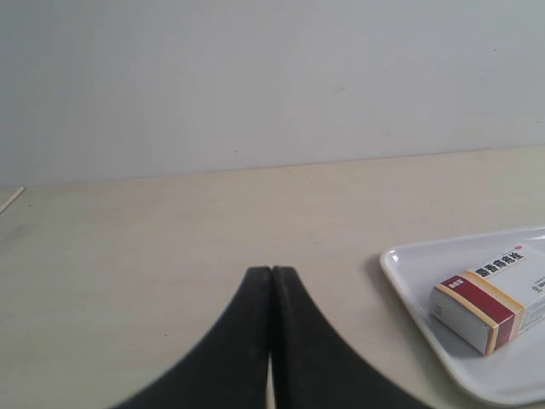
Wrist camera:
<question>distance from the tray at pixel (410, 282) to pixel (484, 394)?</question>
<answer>around 12.9 centimetres</answer>
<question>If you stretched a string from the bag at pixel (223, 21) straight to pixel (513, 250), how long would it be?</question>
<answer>I don't see any bag in this image.</answer>
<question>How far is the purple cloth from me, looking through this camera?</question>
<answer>I can't find the purple cloth in this picture.</answer>
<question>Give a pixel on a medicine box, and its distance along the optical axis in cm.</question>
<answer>(481, 302), 34.1 centimetres</answer>
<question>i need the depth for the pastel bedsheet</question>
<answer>This image doesn't seem to have a pastel bedsheet in it.</answer>
